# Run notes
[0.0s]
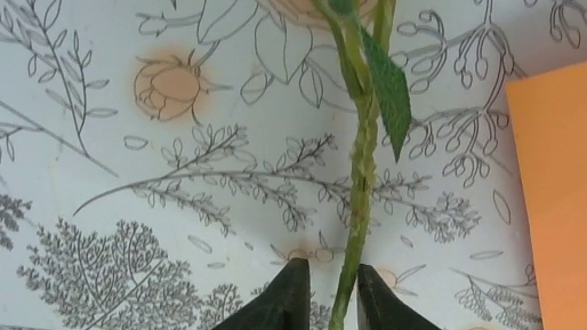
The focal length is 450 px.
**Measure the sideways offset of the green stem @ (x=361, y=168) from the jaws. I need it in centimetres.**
0.9 cm right.

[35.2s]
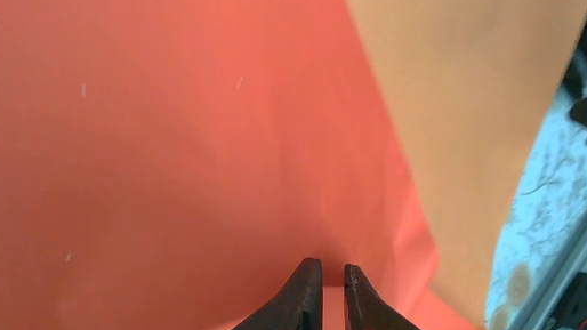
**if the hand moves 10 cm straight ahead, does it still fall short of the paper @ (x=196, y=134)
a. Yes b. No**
b. No

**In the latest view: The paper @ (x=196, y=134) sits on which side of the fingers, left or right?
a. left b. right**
a. left

